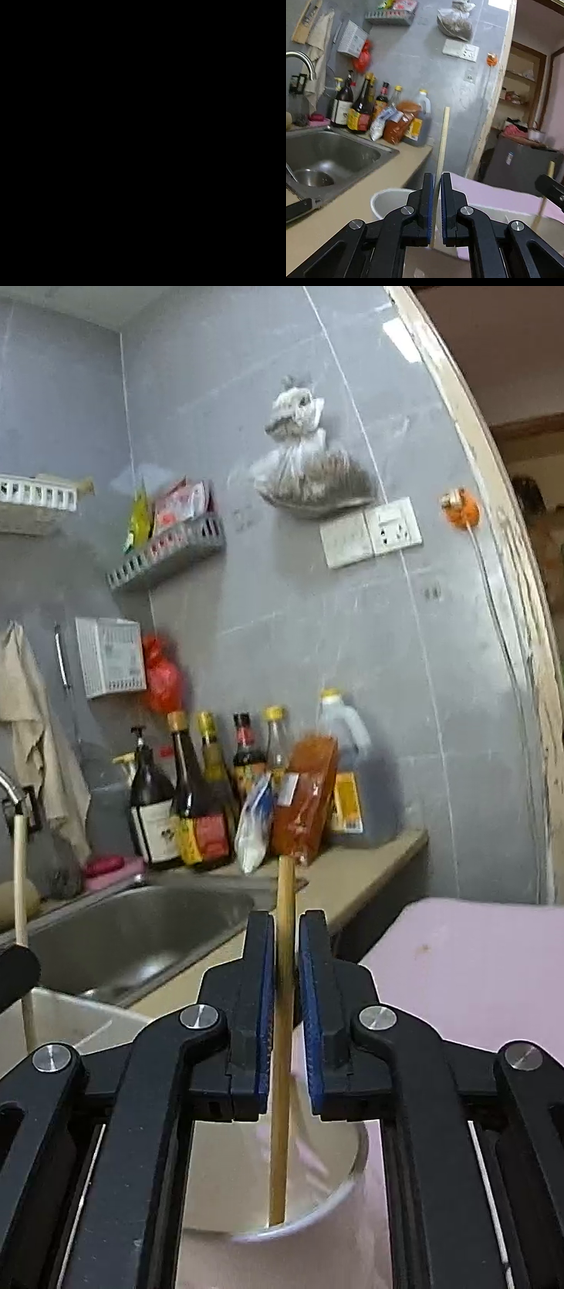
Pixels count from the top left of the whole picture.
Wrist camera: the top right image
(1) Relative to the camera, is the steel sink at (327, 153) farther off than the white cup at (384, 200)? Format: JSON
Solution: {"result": true}
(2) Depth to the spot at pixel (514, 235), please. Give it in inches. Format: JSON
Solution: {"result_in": 2.2}
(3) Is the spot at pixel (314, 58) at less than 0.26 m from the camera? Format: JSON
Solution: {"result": false}
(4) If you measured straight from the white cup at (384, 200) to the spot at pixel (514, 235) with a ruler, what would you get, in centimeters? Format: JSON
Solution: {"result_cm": 9.8}
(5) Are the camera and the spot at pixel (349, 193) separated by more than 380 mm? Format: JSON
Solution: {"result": false}
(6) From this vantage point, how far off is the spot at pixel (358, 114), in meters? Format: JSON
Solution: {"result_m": 0.635}
